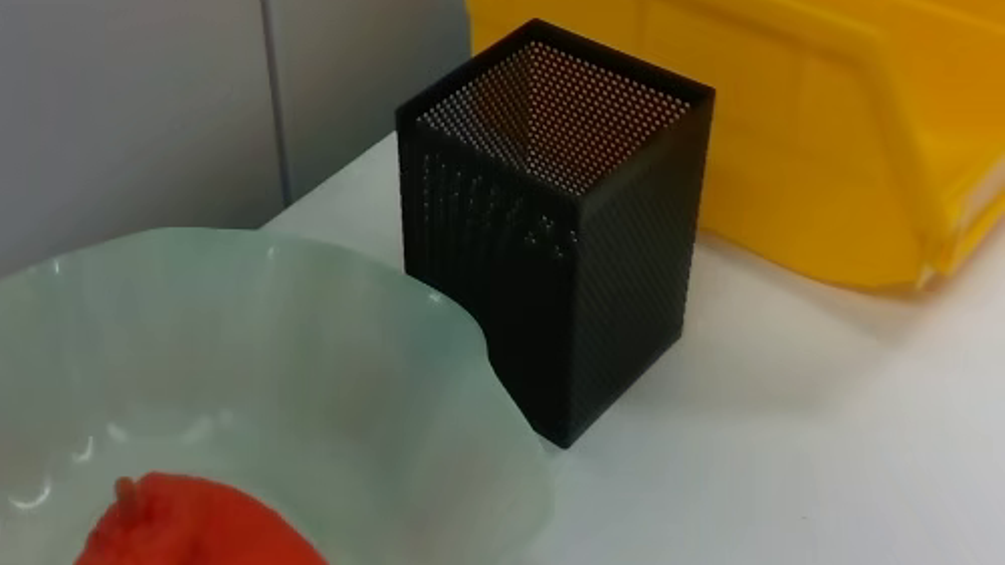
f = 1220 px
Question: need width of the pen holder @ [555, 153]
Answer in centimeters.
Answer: 10.4 centimeters

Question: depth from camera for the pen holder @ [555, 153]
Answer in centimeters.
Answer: 43.6 centimeters

